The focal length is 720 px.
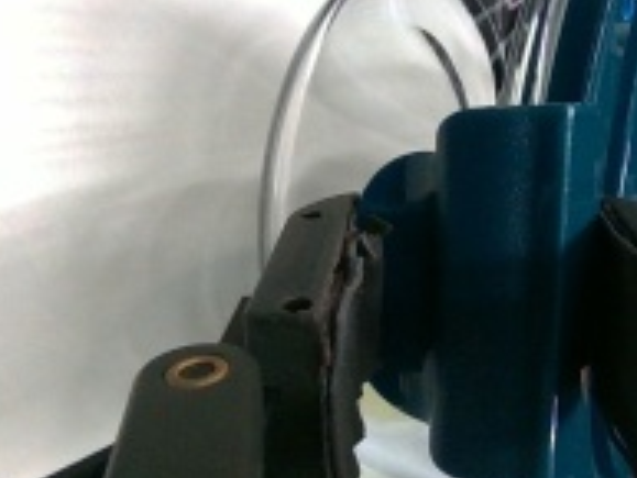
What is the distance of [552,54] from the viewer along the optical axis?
0.098 meters

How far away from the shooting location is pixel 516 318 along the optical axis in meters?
0.090

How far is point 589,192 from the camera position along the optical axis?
9.2 cm

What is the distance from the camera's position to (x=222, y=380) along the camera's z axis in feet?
0.229

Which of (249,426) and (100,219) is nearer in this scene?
(249,426)

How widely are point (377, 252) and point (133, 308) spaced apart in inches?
11.72

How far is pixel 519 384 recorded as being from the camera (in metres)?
0.092

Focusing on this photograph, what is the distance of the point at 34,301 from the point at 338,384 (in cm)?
29.2

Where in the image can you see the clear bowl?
(407,51)

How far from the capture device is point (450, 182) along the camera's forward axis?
9.2 centimetres

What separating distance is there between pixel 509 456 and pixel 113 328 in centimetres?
29.6

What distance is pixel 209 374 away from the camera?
0.072 metres

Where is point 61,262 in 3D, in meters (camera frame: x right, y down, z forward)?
(-0.120, 0.011, 0.358)

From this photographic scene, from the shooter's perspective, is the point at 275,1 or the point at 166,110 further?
the point at 275,1

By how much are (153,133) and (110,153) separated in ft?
0.116

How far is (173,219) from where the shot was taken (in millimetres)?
416

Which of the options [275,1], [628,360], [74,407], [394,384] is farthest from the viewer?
[275,1]

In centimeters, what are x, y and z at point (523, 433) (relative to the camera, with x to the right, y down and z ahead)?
(2.7, 2.6, 9.3)
